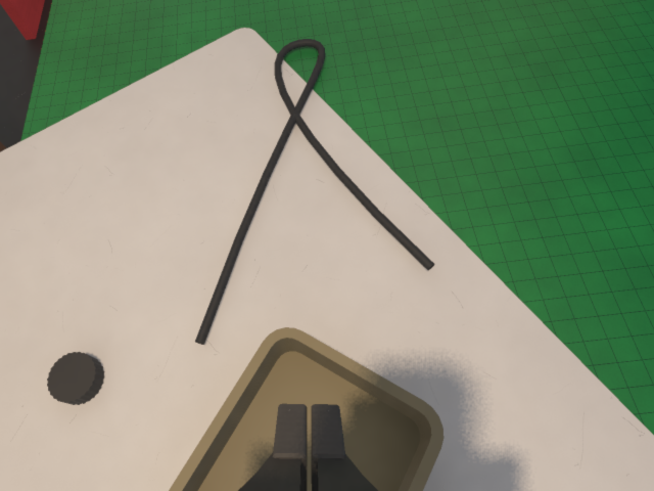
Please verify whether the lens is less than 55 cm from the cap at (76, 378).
yes

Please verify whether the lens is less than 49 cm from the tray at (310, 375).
yes

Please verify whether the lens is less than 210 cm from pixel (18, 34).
yes

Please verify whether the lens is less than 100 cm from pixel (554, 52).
yes

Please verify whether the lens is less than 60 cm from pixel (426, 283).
yes

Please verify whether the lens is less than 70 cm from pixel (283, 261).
yes

